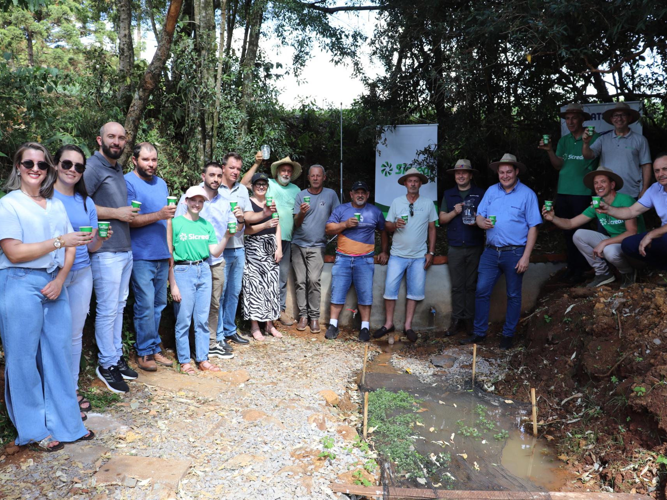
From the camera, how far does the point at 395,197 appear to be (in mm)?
7898

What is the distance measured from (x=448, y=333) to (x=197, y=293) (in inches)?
126

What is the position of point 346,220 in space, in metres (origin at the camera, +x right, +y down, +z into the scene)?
(0.16, -0.36, 6.70)

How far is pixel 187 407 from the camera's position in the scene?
444 cm

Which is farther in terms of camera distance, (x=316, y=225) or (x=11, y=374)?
(x=316, y=225)

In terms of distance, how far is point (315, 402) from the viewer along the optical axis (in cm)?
474

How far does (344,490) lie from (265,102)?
654 cm

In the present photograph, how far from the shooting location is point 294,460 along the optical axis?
373 centimetres

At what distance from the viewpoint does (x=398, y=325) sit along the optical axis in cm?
723

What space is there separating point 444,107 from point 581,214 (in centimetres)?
286

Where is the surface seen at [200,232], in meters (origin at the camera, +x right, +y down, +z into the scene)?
(-1.25, -0.17, 5.11)

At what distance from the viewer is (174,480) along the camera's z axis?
10.9 feet

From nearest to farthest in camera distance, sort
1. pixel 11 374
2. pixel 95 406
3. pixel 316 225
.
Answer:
pixel 11 374 < pixel 95 406 < pixel 316 225

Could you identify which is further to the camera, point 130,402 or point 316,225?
point 316,225

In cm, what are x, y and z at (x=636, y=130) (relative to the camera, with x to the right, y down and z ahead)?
(365, -144, 639)

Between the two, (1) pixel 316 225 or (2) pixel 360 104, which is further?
(2) pixel 360 104

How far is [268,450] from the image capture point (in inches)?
151

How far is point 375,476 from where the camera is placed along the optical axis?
3645 mm

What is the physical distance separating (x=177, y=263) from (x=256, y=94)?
428 centimetres

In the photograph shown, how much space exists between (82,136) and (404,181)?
4501 millimetres

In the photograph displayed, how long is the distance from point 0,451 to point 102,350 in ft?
3.81

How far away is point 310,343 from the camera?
6.61 m

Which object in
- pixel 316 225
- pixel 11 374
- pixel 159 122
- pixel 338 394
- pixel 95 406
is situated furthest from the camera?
pixel 159 122
